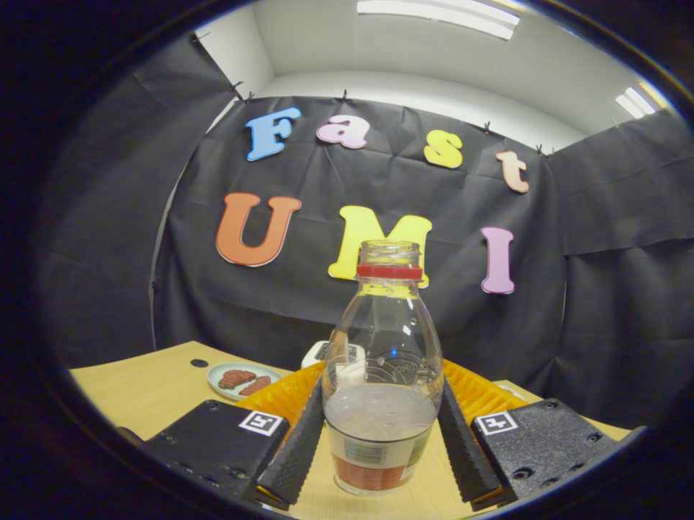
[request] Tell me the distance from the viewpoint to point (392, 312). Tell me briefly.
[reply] Seen from the camera, point (392, 312) lies at a depth of 0.096 metres.
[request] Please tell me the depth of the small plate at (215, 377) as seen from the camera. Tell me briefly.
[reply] From where the picture was taken, the small plate at (215, 377) is about 0.430 metres away.
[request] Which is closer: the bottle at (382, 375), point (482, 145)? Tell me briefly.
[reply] Depth-wise, of the bottle at (382, 375) and point (482, 145), the nearer is the bottle at (382, 375).
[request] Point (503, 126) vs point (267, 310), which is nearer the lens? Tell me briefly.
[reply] For point (503, 126) versus point (267, 310), closer to the camera is point (267, 310).
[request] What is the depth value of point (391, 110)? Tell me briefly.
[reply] In this image, the depth of point (391, 110) is roughly 0.950 metres.
